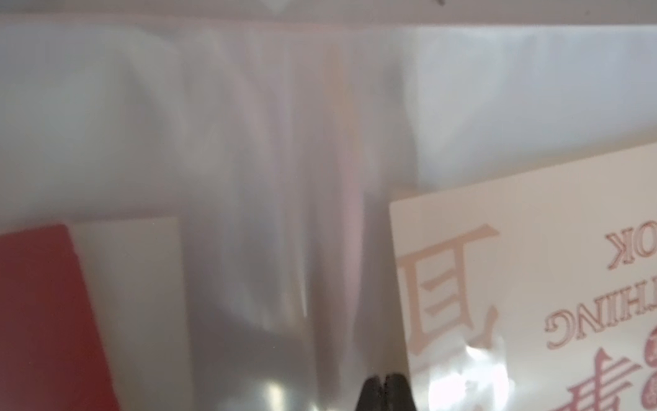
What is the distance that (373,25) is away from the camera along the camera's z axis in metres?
0.09

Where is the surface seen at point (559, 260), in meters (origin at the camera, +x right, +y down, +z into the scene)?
(0.060, 0.013, 0.102)

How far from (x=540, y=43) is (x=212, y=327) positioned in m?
0.09

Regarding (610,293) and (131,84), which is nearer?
(131,84)

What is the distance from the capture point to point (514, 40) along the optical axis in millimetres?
89

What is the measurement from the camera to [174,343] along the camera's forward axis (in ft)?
0.30

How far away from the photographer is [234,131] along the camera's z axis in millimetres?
85

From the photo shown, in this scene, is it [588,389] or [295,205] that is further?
[588,389]

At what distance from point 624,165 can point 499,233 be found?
4.0cm

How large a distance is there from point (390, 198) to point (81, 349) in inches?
2.56

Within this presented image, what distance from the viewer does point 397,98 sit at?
0.291 ft

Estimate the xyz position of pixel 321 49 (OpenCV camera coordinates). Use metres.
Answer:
(-0.001, -0.030, 0.084)

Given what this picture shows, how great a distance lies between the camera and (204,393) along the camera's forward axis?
96mm

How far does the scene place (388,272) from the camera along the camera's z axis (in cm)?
9.6

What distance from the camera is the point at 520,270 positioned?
100mm

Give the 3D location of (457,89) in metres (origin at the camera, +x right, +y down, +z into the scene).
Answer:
(0.029, -0.025, 0.090)

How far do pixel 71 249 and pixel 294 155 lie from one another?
43mm

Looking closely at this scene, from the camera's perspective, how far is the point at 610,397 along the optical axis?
114mm

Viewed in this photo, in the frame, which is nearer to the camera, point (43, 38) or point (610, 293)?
point (43, 38)

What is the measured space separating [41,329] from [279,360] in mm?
44

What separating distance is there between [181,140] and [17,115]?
0.083 ft
